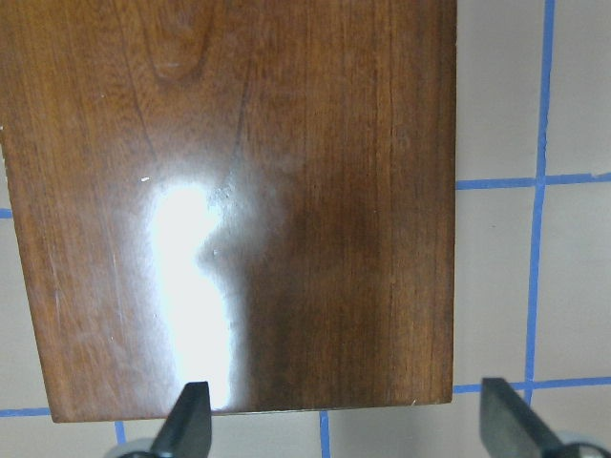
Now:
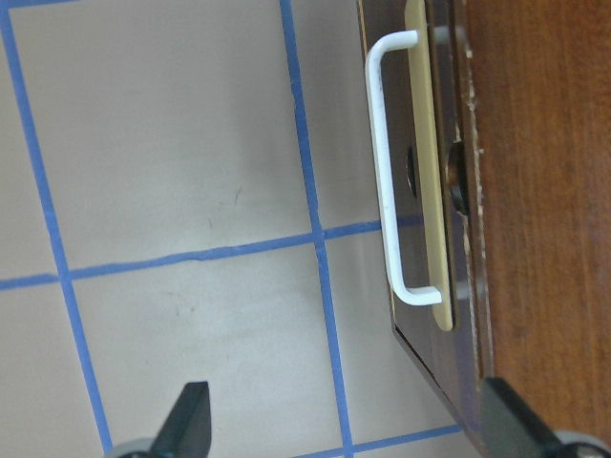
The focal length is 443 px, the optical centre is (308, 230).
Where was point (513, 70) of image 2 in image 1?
[23, 58]
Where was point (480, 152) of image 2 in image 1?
[1, 129]
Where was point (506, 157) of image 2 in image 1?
[24, 135]
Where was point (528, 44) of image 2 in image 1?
[36, 36]
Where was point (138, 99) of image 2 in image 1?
out of view
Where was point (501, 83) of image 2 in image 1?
[14, 69]
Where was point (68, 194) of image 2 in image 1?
out of view
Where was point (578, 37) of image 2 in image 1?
[83, 32]
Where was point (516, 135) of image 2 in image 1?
[32, 115]
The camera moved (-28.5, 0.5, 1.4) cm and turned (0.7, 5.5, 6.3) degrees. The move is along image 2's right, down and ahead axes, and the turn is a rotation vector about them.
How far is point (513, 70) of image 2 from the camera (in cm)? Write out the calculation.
In image 1: (23, 58)
Lens distortion: small
With the camera's turn undone = (23, 58) rotated by (-0.7, -5.5, -6.3) degrees = (-58, 89)
Disparity in x = -58 - 513 = -571 px
Pixels from centre = -58 - 308 = -366 px
Depth = (focal length * move right - pixels from centre * move ahead) / disparity = (443 * (-28.5) - (-366) * 1.4) / (-571) = (-12625.5 - (-512.4)) / (-571) = -12113.1 / (-571) = 21.2 cm
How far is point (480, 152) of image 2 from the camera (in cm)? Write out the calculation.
In image 1: (1, 129)
Lens distortion: small
With the camera's turn undone = (1, 129) rotated by (-0.7, -5.5, -6.3) degrees = (-76, 166)
Disparity in x = -76 - 480 = -556 px
Pixels from centre = -76 - 308 = -384 px
Depth = (focal length * move right - pixels from centre * move ahead) / disparity = (443 * (-28.5) - (-384) * 1.4) / (-556) = (-12625.5 - (-537.6)) / (-556) = -12087.9 / (-556) = 21.7 cm
